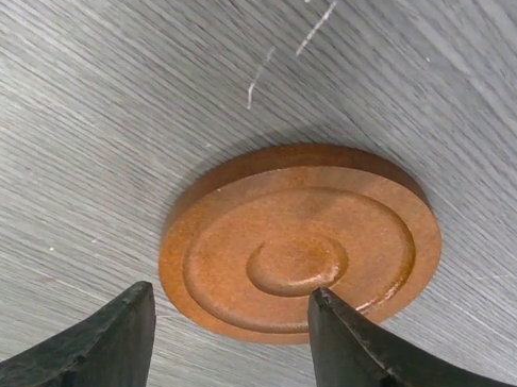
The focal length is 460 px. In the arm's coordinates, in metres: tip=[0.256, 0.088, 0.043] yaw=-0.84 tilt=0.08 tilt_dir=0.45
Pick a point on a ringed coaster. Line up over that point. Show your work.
Ringed coaster: pixel (305, 218)
Going straight down, the gripper lands at: (229, 233)
Gap right in the picture ≈ 0.028 m
Gap up in the picture ≈ 0.006 m
Picture right, in the arm's axes = (cos(yaw), sin(yaw)) = (cos(-0.84), sin(-0.84)) = (0.667, -0.745)
Picture up, in the arm's axes = (-sin(yaw), cos(yaw)) = (0.745, 0.667)
Move = gap right × picture right + gap up × picture up = 0.028 × (0.667, -0.745) + 0.006 × (0.745, 0.667) = (0.023, -0.017) m
New position = tip + move = (0.256, 0.088) + (0.023, -0.017) = (0.279, 0.071) m
Distance to move = √(0.023² + (-0.017)²) = 0.029 m
Lined up to begin with (within 0.02 m)? 0.029 ≥ 0.02, so no
